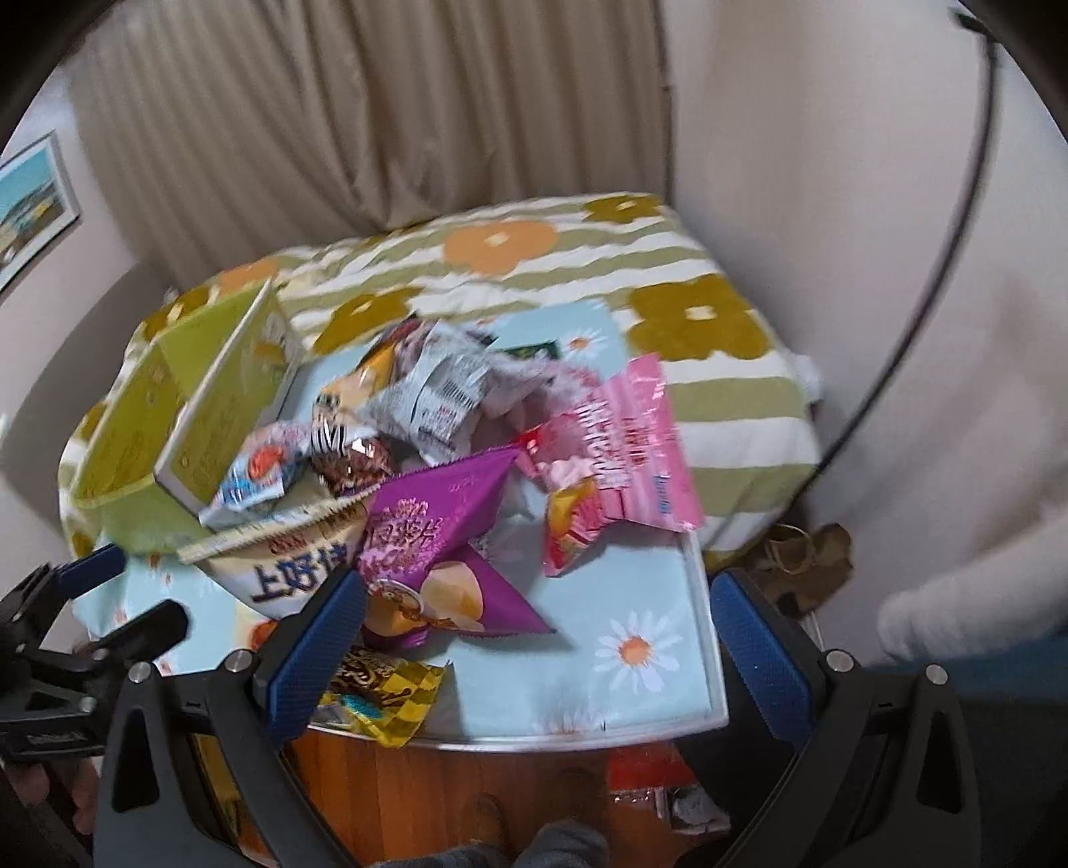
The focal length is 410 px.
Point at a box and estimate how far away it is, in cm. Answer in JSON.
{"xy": [213, 378], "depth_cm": 29.0}
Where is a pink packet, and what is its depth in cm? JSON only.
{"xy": [609, 459], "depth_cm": 24.5}
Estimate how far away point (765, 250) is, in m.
0.755
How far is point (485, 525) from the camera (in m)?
0.224
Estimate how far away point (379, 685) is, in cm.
20.2
